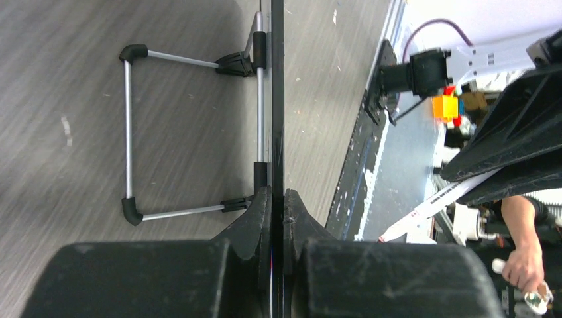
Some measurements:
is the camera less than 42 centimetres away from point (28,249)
Yes.

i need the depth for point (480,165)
16.4 centimetres from the camera.

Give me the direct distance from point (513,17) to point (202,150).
roughly 86.0 centimetres

